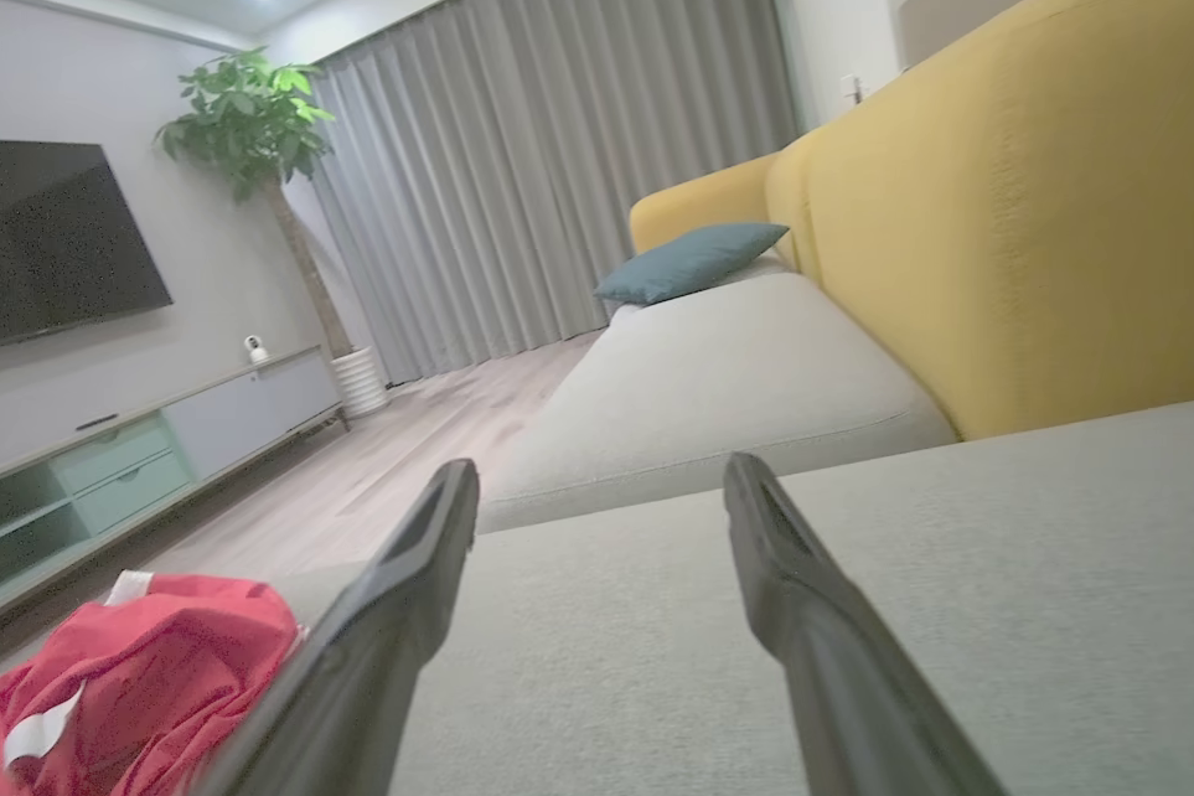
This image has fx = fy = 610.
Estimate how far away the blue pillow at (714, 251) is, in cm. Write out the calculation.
Physical span ≈ 52.4 cm
Edges: (611, 299), (774, 224)
Apparent span = √((774 − 611)² + (299 − 224)²) = 179 px
Depth = focal length × physical span ÷ apparent span = 610 × 52.4 ÷ 179 = 178.6 cm
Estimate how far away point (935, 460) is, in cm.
43.5
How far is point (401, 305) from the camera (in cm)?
415.2
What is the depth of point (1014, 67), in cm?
47.1
